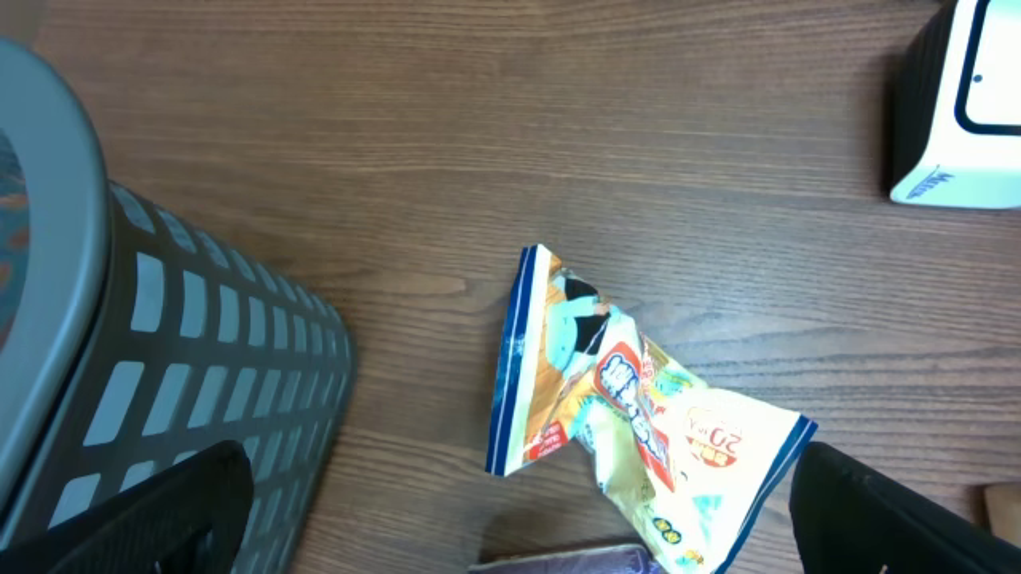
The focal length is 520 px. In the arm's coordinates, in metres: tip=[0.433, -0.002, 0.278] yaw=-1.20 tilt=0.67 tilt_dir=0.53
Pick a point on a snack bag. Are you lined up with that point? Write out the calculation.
Snack bag: pixel (696, 447)
Spot straight below the gripper: (556, 421)
Gap right in the image ≈ 0.084 m
Gap up in the image ≈ -0.016 m
Image right, in the arm's axes = (cos(yaw), sin(yaw)) = (cos(-1.20), sin(-1.20)) = (0.362, -0.932)
Image up, in the arm's axes = (-sin(yaw), cos(yaw)) = (0.932, 0.362)
Move = gap right · image right + gap up · image up = 0.084 · (0.362, -0.932) + (-0.016) · (0.932, 0.362) = (0.015, -0.084) m
New position = tip + move = (0.433, -0.002) + (0.015, -0.084) = (0.448, -0.086) m
Distance to move = √(0.015² + (-0.084)²) = 0.085 m
Lined up (within 0.02 m)? 0.085 ≥ 0.02, so no
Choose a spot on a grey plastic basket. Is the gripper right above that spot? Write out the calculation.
Grey plastic basket: pixel (176, 351)
Spot straight below the gripper: (556, 421)
Gap right in the image ≈ -0.130 m
Gap up in the image ≈ 0.028 m
Image right, in the arm's axes = (cos(yaw), sin(yaw)) = (cos(-1.20), sin(-1.20)) = (0.362, -0.932)
Image up, in the arm's axes = (-sin(yaw), cos(yaw)) = (0.932, 0.362)
Move = gap right · image right + gap up · image up = -0.130 · (0.362, -0.932) + 0.028 · (0.932, 0.362) = (-0.021, 0.131) m
New position = tip + move = (0.433, -0.002) + (-0.021, 0.131) = (0.412, 0.129) m
Distance to move = √((-0.021)² + 0.131²) = 0.133 m
Lined up (within 0.02 m)? 0.133 ≥ 0.02, so no
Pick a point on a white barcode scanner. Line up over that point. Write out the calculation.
White barcode scanner: pixel (954, 166)
Spot straight below the gripper: (556, 421)
Gap right in the image ≈ 0.237 m
Gap up in the image ≈ 0.148 m
Image right, in the arm's axes = (cos(yaw), sin(yaw)) = (cos(-1.20), sin(-1.20)) = (0.362, -0.932)
Image up, in the arm's axes = (-sin(yaw), cos(yaw)) = (0.932, 0.362)
Move = gap right · image right + gap up · image up = 0.237 · (0.362, -0.932) + 0.148 · (0.932, 0.362) = (0.224, -0.167) m
New position = tip + move = (0.433, -0.002) + (0.224, -0.167) = (0.657, -0.169) m
Distance to move = √(0.224² + (-0.167)²) = 0.279 m
Lined up already (within 0.02 m)? 0.279 ≥ 0.02, so no
